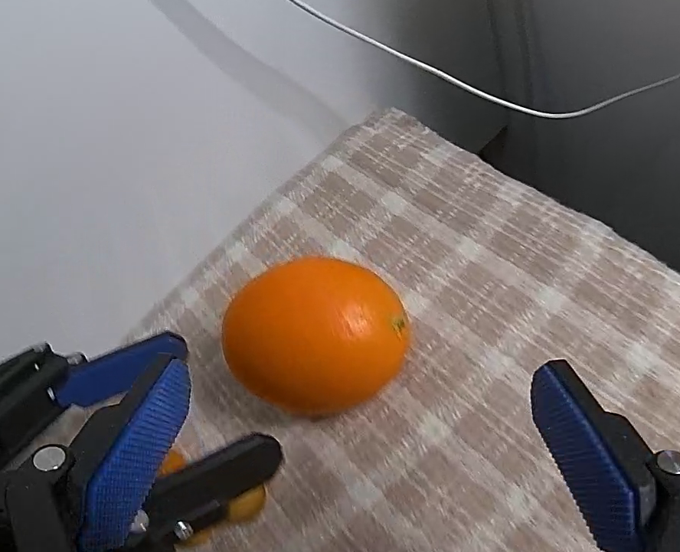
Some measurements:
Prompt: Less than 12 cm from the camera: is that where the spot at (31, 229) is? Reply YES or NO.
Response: NO

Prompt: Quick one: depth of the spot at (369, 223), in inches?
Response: 9.8 in

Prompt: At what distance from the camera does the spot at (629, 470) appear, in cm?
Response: 6.7 cm

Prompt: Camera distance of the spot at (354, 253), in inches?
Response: 9.6 in

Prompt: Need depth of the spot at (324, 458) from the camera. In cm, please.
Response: 19.4 cm

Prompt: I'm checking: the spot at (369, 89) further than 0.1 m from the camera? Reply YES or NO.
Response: YES

